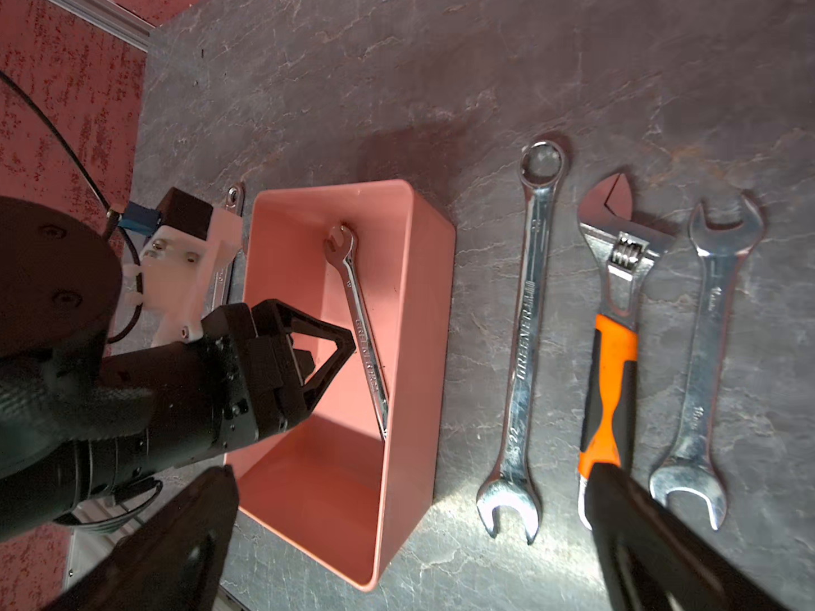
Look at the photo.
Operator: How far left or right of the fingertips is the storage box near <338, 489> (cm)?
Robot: 5.8 centimeters to the left
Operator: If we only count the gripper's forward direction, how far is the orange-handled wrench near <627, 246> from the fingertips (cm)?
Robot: 15.6 centimeters
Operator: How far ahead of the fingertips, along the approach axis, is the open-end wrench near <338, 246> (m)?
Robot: 0.272 meters
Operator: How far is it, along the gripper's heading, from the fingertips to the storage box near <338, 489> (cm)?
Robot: 14.9 centimeters
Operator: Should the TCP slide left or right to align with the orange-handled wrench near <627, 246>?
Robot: right
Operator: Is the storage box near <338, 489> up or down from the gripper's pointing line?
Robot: down
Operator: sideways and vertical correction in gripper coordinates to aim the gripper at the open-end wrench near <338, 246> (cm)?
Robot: 6.6 centimeters to the left; 5.1 centimeters down
